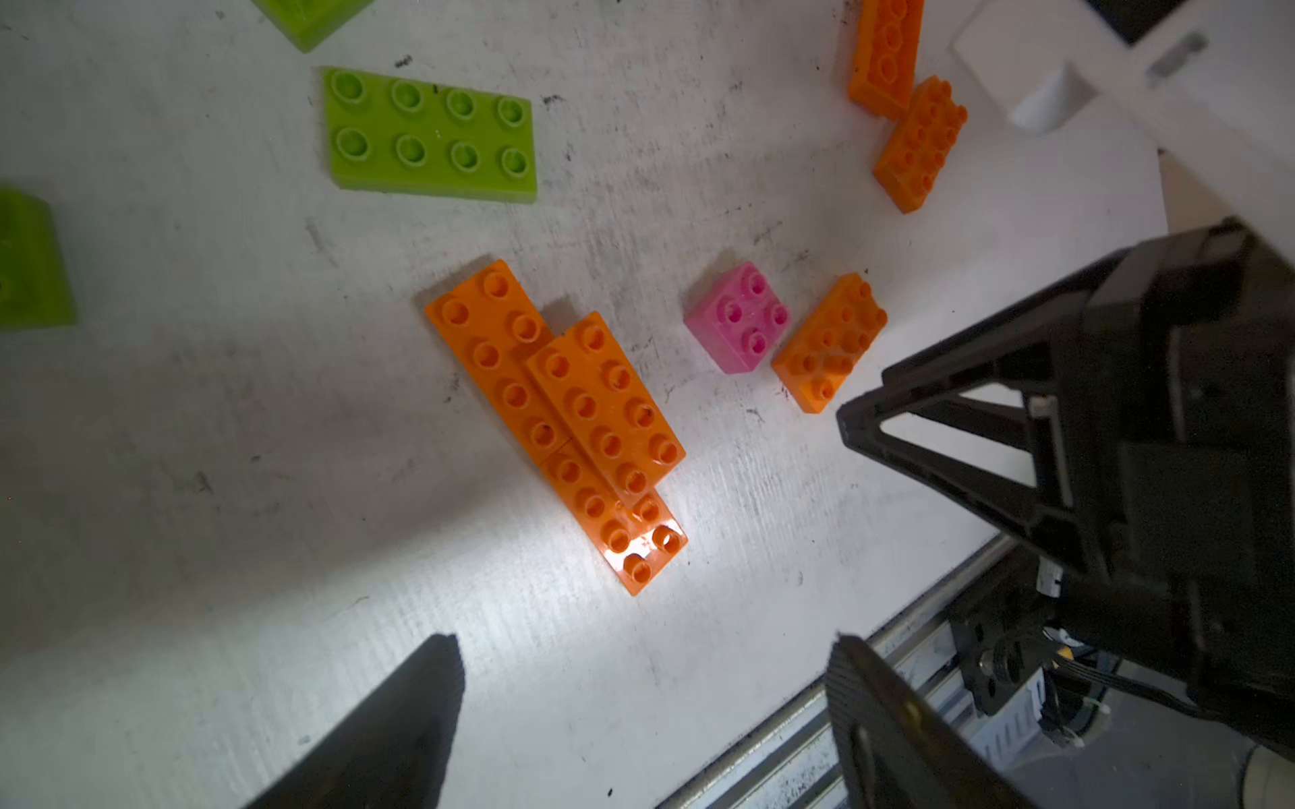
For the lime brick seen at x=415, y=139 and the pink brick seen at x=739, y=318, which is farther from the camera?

pink brick

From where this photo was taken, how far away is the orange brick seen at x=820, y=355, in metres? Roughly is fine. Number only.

0.21

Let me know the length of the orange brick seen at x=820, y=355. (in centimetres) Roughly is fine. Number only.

6

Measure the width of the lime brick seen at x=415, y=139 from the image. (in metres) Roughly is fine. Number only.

0.03

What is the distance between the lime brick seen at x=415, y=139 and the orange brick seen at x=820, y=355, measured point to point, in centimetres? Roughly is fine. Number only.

18

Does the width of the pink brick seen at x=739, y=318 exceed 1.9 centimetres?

Yes

